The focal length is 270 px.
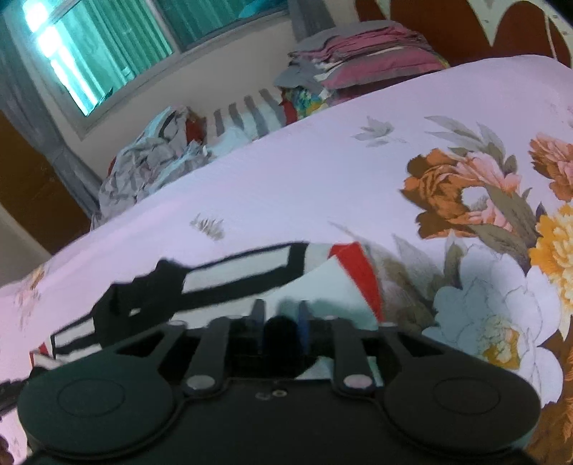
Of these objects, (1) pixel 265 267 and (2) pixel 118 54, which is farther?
(2) pixel 118 54

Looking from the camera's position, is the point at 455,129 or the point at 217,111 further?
the point at 217,111

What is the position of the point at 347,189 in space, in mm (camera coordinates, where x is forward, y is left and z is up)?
(251, -63, 53)

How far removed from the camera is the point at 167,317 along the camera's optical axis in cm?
23.1

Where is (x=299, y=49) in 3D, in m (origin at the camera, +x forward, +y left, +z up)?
(0.853, -0.064, 0.766)

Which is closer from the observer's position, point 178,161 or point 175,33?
point 178,161

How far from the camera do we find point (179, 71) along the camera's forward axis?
4.199 ft

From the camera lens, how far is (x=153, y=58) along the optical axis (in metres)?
1.252

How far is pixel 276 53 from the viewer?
1326 mm

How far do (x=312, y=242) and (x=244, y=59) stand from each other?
1.575m

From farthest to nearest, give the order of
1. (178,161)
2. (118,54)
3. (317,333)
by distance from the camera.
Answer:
(118,54) → (178,161) → (317,333)

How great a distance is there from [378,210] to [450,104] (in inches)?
8.54

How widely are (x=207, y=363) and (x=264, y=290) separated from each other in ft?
0.476

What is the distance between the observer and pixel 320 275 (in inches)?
7.48

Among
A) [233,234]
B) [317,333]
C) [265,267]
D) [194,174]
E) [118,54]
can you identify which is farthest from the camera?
[118,54]

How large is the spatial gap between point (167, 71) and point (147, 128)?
1.454 ft

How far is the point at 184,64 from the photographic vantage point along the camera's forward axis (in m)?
1.266

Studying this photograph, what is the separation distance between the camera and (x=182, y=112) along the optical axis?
119.9 centimetres

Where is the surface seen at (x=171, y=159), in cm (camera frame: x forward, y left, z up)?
(109.9, 50.7, 38.1)

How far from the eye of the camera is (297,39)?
1278mm

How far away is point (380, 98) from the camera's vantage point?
0.332m

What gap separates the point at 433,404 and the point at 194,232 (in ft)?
0.948

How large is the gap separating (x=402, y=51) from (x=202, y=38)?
1.236 metres
